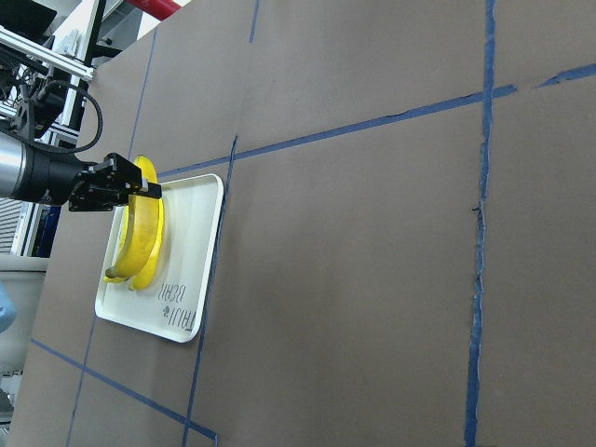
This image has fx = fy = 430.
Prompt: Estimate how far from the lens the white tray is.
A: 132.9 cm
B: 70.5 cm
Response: B: 70.5 cm

